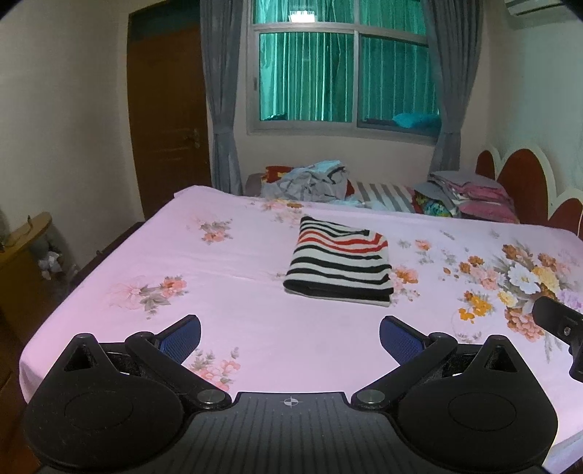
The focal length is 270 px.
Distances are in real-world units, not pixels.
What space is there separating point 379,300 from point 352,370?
18.1 cm

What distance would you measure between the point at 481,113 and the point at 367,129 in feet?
3.637

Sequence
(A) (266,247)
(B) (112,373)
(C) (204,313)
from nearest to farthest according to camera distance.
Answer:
1. (B) (112,373)
2. (C) (204,313)
3. (A) (266,247)

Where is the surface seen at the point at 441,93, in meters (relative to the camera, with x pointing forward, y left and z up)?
(1.691, -1.205, 1.301)

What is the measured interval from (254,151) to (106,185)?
1441mm

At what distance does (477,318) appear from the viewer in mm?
474

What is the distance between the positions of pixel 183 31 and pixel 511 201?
2.795 m

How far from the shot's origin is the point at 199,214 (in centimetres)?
81.3

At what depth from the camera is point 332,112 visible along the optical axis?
205.7 cm

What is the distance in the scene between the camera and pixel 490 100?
1.636 m

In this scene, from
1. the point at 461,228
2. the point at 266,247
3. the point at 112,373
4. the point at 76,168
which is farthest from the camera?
the point at 76,168

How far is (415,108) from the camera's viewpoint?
1929mm

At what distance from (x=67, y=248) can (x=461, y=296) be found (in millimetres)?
2502

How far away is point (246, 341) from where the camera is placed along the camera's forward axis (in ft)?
1.414

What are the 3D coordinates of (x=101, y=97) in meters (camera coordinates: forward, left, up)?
(1.689, 1.718, 1.398)

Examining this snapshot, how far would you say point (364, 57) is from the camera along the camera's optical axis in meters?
1.771

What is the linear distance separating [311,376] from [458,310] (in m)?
0.353

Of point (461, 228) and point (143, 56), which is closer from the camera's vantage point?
point (461, 228)

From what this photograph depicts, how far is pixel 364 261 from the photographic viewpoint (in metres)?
0.588

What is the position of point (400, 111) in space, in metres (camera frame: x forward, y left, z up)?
(1.966, -0.915, 1.211)

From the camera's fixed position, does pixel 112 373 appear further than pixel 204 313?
No

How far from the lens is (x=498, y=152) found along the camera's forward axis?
162.6 cm

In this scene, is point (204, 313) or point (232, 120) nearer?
point (204, 313)
